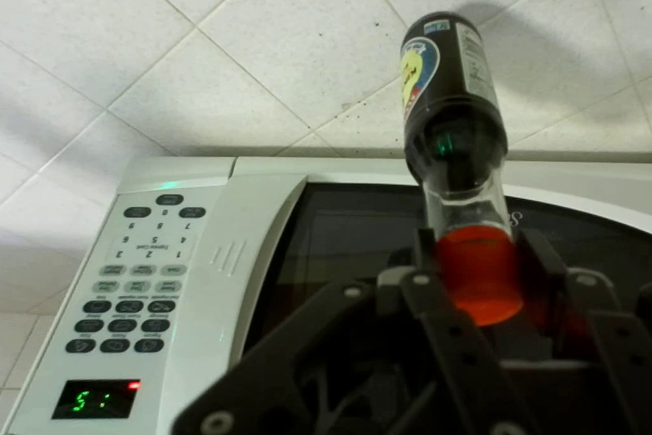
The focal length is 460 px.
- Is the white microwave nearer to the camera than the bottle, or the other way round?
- The bottle.
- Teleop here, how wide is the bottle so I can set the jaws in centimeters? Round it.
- About 4 cm.
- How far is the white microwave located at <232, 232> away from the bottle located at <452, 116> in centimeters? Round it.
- About 16 cm.
